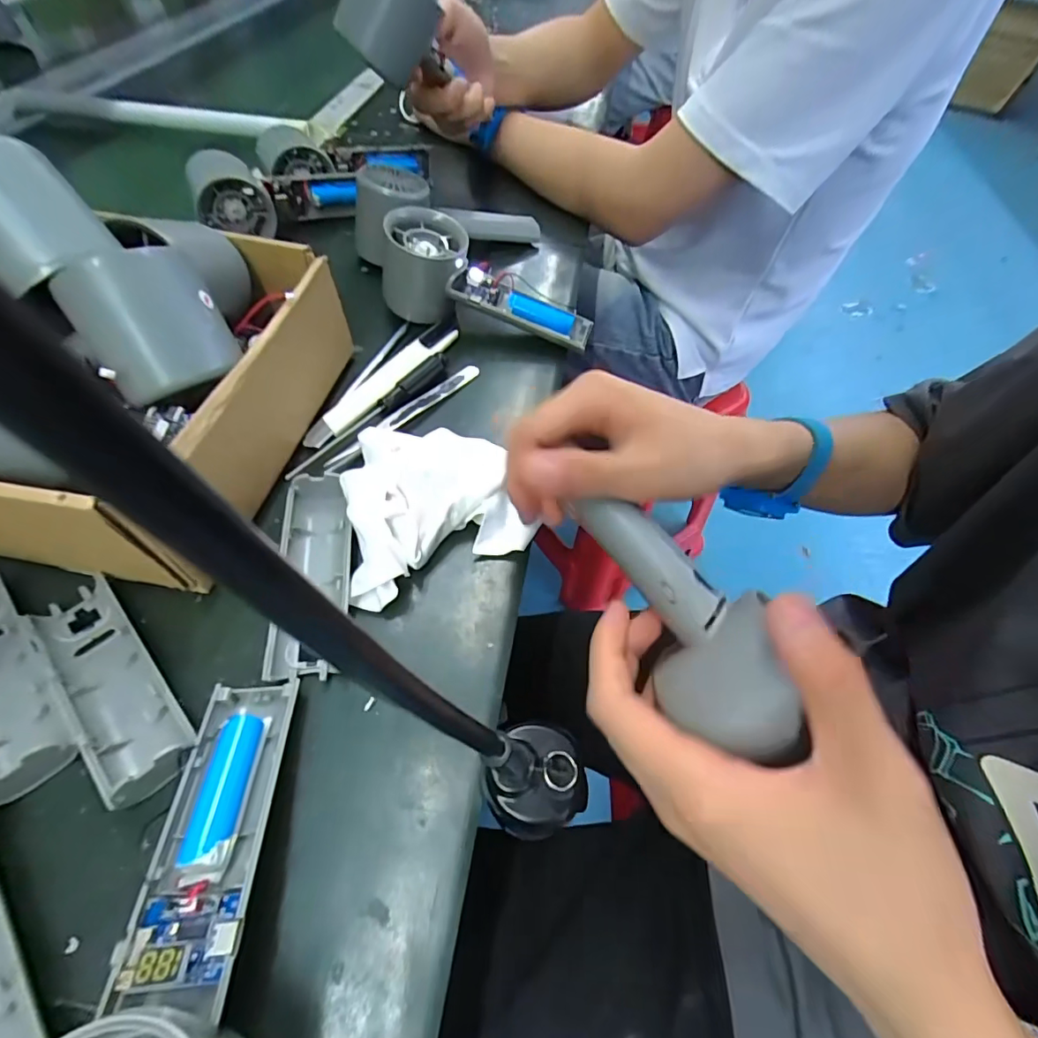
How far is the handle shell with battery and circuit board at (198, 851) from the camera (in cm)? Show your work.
Edge pixels: (238, 689), (161, 1005)
Actual size across the view ≈ 11.7 cm
Size in pixels = √((238 − 161)² + (1005 − 689)²) = 325 px
Focal length ≈ 500 px
Distance from the camera = focal length × actual size ÷ size in pixels = 500 × 11.7 ÷ 325 = 18.0 cm
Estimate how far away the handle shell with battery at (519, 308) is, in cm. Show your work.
Edge pixels: (449, 298), (591, 322)
Actual size across the view ≈ 10.6 cm
Size in pixels = √((591 − 449)² + (322 − 298)²) = 144 px
Distance from the camera = focal length × actual size ÷ size in pixels = 500 × 10.6 ÷ 144 = 36.8 cm
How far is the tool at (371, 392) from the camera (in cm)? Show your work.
Edge pixels: (304, 446), (454, 324)
Actual size across the view ≈ 12.8 cm
Size in pixels = √((454 − 304)² + (446 − 324)²) = 193 px
Distance from the camera = focal length × actual size ÷ size in pixels = 500 × 12.8 ÷ 193 = 33.2 cm
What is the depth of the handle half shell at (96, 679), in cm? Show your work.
Edge pixels: (50, 605), (155, 792)
Actual size across the view ≈ 9.1 cm
Size in pixels = √((155 − 50)² + (792 − 605)²) = 214 px
Distance from the camera = focal length × actual size ÷ size in pixels = 500 × 9.1 ÷ 214 = 21.3 cm
